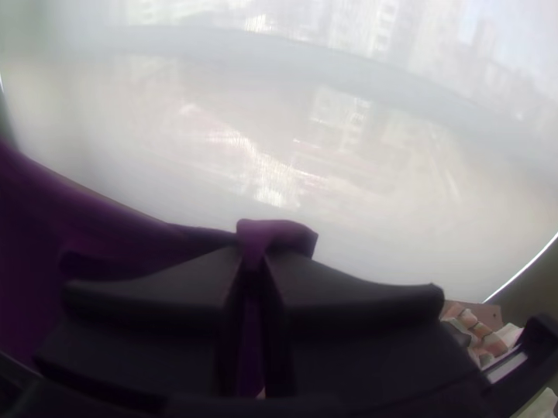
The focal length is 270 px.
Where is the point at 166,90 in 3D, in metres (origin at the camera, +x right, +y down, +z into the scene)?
(-0.203, -0.213, 0.417)

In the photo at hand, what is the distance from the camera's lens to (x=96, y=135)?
544 mm

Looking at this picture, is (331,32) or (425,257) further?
(425,257)

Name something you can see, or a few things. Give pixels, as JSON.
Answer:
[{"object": "shirt", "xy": [22, 256]}]

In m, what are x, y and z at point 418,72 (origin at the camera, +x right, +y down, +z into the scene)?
(0.202, -0.183, 0.300)

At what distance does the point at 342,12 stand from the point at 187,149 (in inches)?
15.05

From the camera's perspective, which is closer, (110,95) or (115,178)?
(110,95)

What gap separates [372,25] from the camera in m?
0.275

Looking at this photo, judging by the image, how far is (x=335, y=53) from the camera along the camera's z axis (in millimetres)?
316

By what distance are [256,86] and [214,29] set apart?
0.114 metres

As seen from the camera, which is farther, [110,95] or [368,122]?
[110,95]

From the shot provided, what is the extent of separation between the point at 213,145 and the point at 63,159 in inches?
24.97

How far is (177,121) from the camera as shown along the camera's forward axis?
461 mm

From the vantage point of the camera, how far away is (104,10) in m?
0.312

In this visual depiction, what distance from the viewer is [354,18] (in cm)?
27.3

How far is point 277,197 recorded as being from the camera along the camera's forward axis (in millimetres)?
526

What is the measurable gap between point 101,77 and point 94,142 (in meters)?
0.211

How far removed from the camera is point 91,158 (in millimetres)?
615
